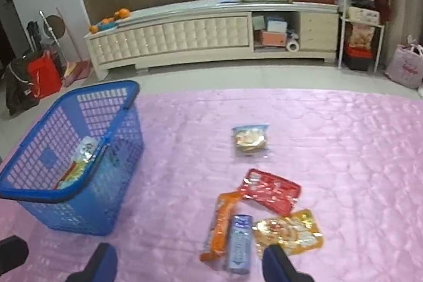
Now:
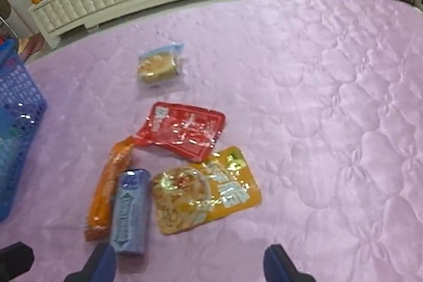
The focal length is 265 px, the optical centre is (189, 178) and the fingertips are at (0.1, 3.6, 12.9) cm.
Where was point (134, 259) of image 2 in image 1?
[242, 275]
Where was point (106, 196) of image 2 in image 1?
[224, 231]
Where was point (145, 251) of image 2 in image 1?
[250, 271]
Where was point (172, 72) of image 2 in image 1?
[262, 147]
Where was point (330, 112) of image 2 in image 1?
[365, 192]
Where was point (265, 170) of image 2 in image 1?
[325, 226]
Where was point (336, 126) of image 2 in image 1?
[368, 202]
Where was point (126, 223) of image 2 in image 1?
[241, 250]
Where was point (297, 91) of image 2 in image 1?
[345, 176]
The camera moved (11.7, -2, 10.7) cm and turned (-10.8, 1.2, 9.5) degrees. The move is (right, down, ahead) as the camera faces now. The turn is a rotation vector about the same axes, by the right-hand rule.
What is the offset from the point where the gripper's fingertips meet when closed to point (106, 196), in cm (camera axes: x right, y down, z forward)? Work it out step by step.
Same point in image 1: (224, 231)
Lens distortion: small
With the camera's turn undone = (224, 231) rotated by (10.8, -1.2, -9.5) degrees = (222, 175)
Shift in x = 222 - 106 = 116 px
Pixels from centre = 222 - 189 = 33 px
Depth = (focal length * move right - pixels from centre * move ahead) / shift = (265 * 11.7 - 33 * 10.7) / 116 = (3100.5 - 353.1) / 116 = 2747.4 / 116 = 23.7 cm
Right of the camera ~ -7.6 cm
Down from the camera ~ 1.6 cm
From the fingertips = (right, down, depth) - fingertips = (-7.6, 1.6, 23.7) - (0.1, 3.6, 12.9) = (-7.7, -2.0, 10.8) cm
Between the fingers? no
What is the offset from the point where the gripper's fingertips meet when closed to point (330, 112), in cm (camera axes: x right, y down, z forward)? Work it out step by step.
Same point in image 1: (365, 192)
Lens distortion: too large to triangulate
Depth ~ 23.7 cm
Right of the camera ~ 14.5 cm
Down from the camera ~ -6.8 cm
From the fingertips = (right, down, depth) - fingertips = (14.5, -6.8, 23.7) - (0.1, 3.6, 12.9) = (14.4, -10.4, 10.8) cm
Between the fingers? no
